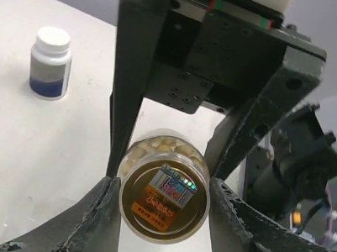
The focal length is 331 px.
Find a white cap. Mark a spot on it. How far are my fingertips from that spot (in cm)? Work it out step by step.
Where the fingertips would meet: pixel (166, 185), depth ≈ 14.9 cm
White cap: pixel (54, 38), depth ≈ 39.9 cm
Forward = object depth − fingertip depth = 39.9 − 14.9 = 25.0 cm
Right of the fingertips ≈ -13.6 cm
Down from the fingertips ≈ -14.8 cm
Distance = √(forward² + right² + down²) = √(25.0² + (-13.6)² + (-14.8)²) = 32.1 cm
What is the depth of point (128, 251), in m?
0.350
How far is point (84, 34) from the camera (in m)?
0.572
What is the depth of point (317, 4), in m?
0.565
